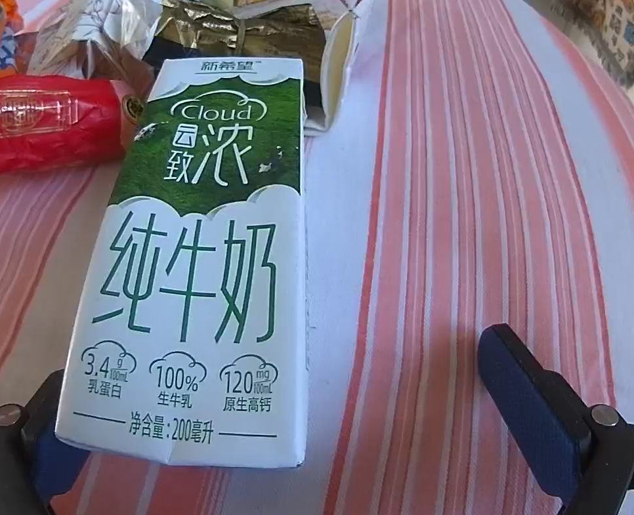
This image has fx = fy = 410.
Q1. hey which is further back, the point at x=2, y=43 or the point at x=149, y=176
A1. The point at x=2, y=43.

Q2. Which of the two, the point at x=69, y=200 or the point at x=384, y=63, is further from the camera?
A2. The point at x=384, y=63.

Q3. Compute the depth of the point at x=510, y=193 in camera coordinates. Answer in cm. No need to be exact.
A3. 13 centimetres.

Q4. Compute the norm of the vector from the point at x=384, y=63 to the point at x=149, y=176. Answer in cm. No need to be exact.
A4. 12 centimetres.

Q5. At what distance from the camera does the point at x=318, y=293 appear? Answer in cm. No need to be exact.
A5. 11 centimetres.

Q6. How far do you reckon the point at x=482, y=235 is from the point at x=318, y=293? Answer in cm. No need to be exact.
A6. 6 centimetres.

